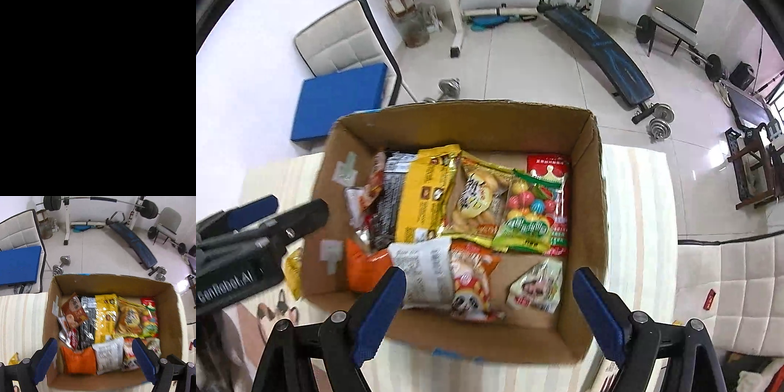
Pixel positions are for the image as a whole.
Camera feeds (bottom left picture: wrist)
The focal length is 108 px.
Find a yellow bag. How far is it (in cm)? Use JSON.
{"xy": [105, 319], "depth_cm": 27.8}
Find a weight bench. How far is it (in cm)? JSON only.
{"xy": [133, 244], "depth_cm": 118.3}
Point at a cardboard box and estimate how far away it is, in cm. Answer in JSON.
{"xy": [86, 284], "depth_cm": 26.8}
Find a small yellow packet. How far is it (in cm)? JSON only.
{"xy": [13, 359], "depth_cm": 23.7}
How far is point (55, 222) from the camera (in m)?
1.240
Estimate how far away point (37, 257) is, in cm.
61.6
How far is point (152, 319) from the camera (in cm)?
27.6
